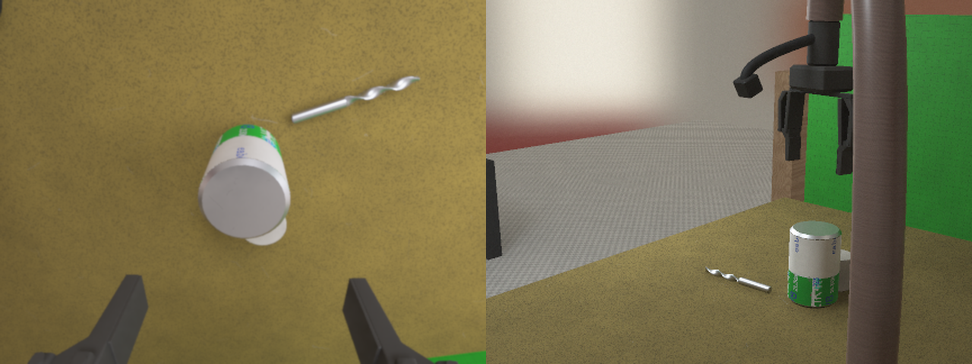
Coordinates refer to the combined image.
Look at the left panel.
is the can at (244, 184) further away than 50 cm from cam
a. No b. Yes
a
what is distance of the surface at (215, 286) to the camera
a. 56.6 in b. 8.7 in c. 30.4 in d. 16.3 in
d
